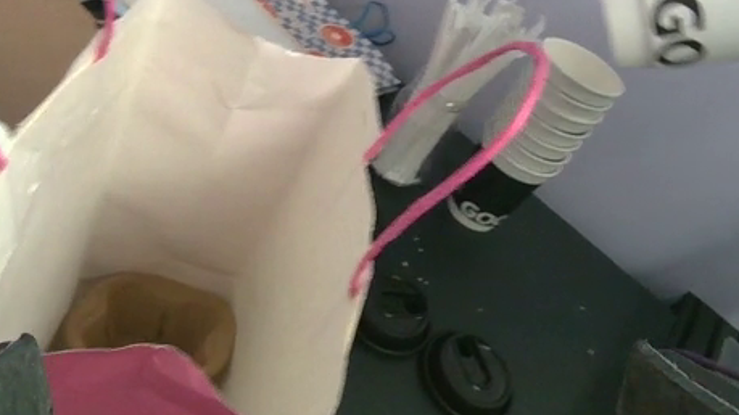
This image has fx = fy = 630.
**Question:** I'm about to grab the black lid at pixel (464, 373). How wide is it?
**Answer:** 3.3 in

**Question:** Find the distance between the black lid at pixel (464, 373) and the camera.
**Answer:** 21.1 in

